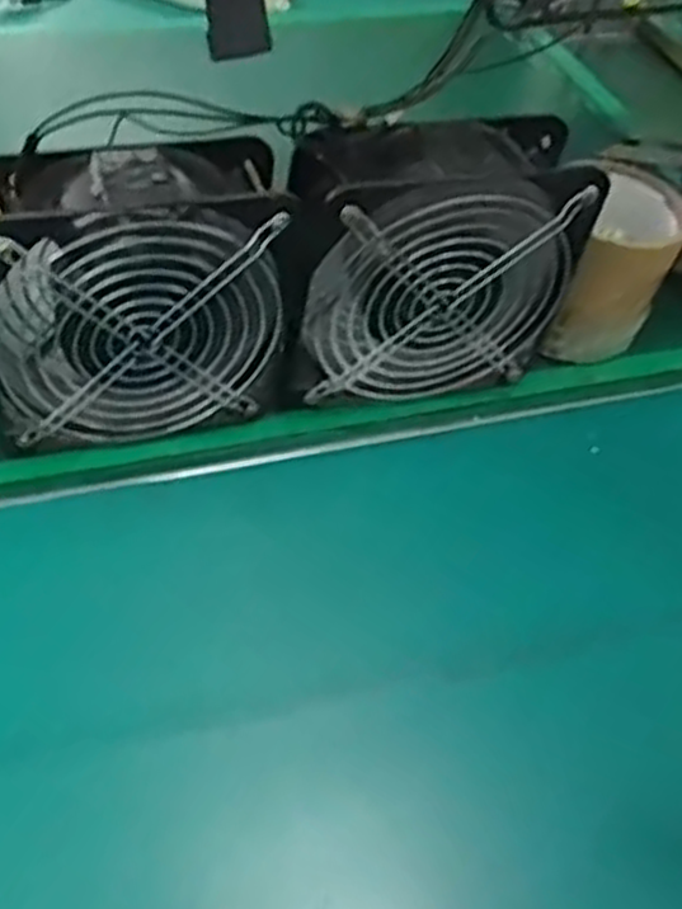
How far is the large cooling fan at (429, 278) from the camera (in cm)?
52.3
